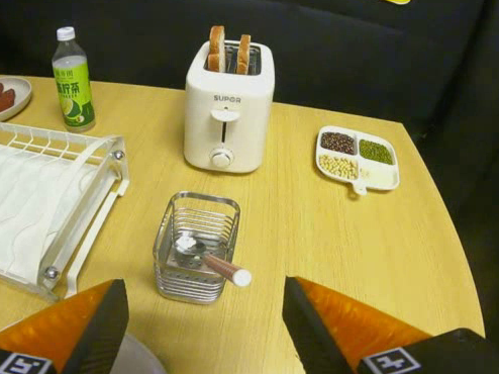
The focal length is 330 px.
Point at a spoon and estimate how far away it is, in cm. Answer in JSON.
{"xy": [189, 248], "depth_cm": 33.6}
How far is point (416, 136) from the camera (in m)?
0.848
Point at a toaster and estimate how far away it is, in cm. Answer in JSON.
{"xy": [229, 98], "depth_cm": 40.2}
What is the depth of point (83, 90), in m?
0.506
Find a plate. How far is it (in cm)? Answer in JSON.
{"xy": [14, 83], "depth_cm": 66.6}
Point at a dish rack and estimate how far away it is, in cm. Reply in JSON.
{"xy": [1, 189], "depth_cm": 41.4}
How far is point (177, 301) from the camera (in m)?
0.314
